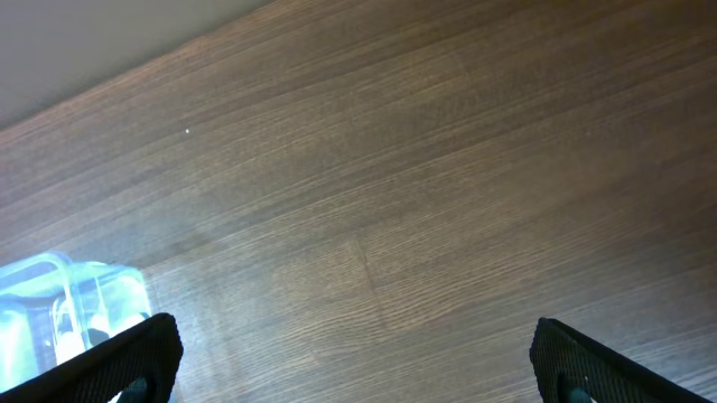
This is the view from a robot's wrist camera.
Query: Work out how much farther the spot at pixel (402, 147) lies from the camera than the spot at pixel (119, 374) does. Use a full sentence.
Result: The depth of the spot at pixel (402, 147) exceeds that of the spot at pixel (119, 374) by 296 millimetres.
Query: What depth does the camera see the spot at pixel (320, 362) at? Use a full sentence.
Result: The z-distance from the camera to the spot at pixel (320, 362) is 341 millimetres.
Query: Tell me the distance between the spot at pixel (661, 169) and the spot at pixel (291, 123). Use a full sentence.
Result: From the spot at pixel (661, 169) to the spot at pixel (291, 123) it is 359 millimetres.
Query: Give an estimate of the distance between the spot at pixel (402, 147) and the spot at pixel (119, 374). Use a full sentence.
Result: Going straight from the spot at pixel (402, 147) to the spot at pixel (119, 374) covers 323 millimetres.
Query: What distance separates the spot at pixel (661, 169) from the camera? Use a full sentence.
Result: In camera coordinates, the spot at pixel (661, 169) has a depth of 332 millimetres.
